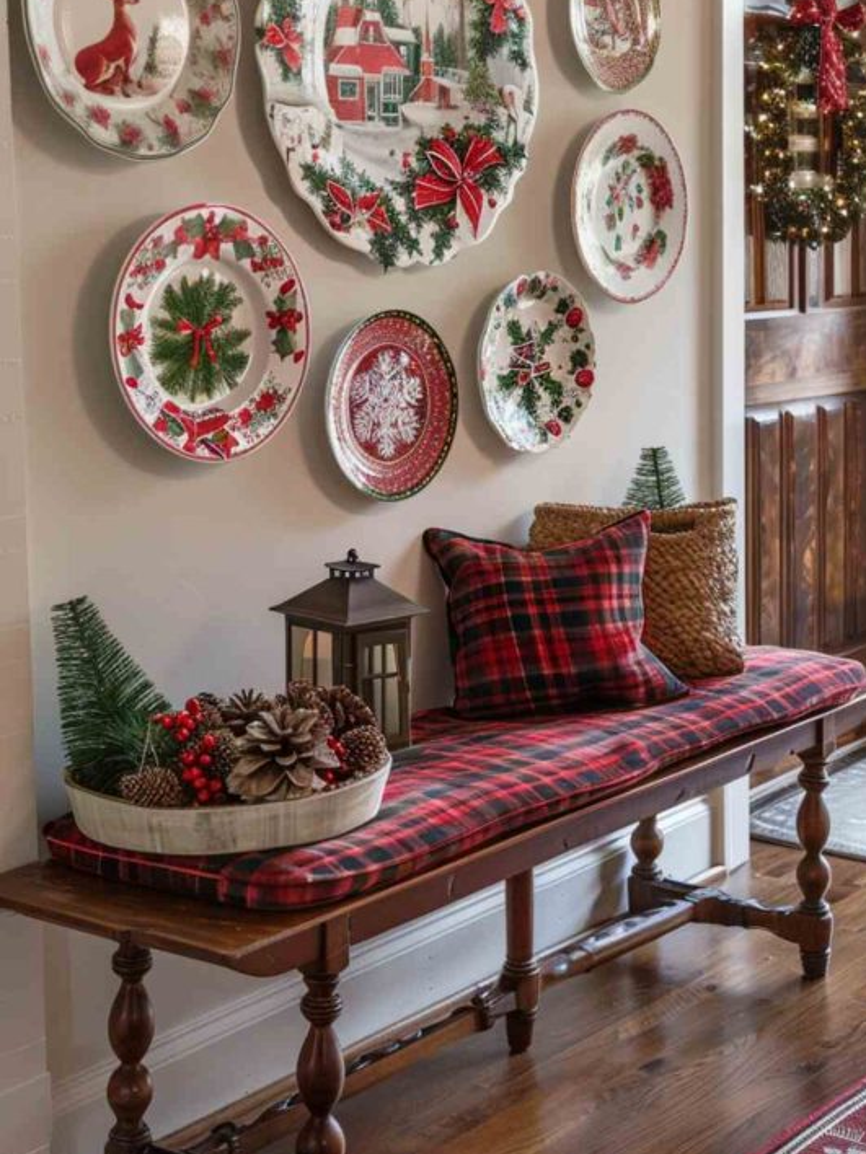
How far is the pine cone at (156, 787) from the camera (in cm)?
222.3
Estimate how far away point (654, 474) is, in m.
3.486
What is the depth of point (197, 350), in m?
2.621
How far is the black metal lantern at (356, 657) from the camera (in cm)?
261.3
